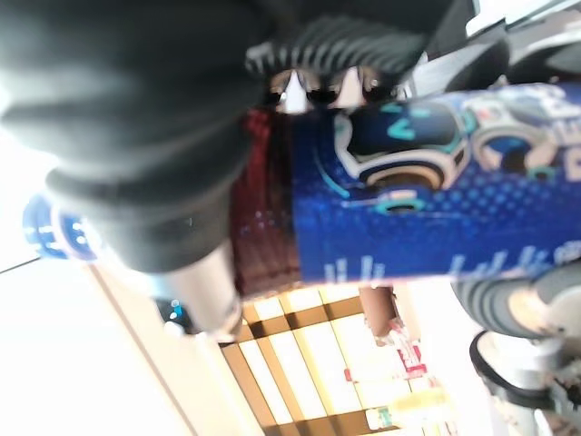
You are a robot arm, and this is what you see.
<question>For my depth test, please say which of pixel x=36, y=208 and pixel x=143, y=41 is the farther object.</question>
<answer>Pixel x=36, y=208.</answer>
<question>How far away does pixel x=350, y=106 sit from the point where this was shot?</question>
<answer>Approximately 8.3 cm.</answer>
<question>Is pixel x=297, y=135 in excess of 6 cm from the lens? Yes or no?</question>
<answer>Yes.</answer>
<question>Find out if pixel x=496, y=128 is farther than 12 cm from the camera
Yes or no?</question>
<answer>No.</answer>
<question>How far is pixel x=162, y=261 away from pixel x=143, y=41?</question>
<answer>Approximately 4.3 cm.</answer>
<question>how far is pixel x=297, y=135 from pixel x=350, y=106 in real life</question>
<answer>Approximately 1.9 cm.</answer>
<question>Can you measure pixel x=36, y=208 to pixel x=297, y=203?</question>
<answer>Approximately 8.3 cm.</answer>
